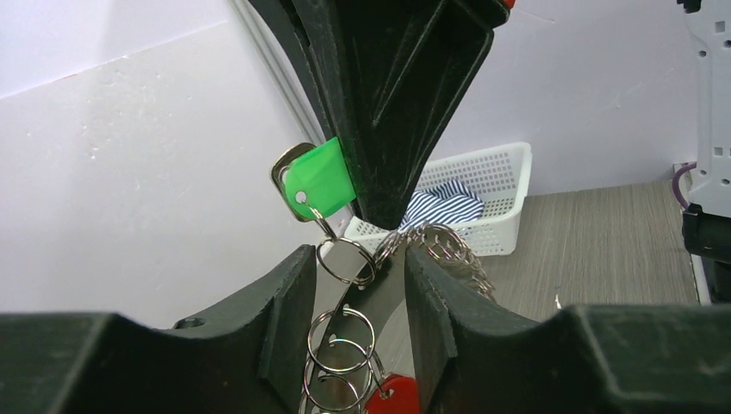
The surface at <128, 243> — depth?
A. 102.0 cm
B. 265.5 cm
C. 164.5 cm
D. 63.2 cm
D.

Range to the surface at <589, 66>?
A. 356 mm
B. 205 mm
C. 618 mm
C.

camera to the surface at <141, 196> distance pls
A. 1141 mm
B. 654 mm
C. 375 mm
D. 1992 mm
B.

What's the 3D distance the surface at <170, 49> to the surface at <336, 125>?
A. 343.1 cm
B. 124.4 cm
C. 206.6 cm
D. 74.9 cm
D.

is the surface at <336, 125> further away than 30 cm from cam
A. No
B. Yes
A.

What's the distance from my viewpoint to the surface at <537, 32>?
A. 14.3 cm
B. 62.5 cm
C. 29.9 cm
B.

